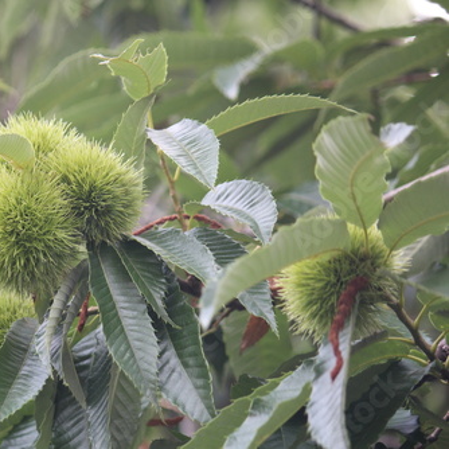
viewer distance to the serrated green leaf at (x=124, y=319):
716 millimetres
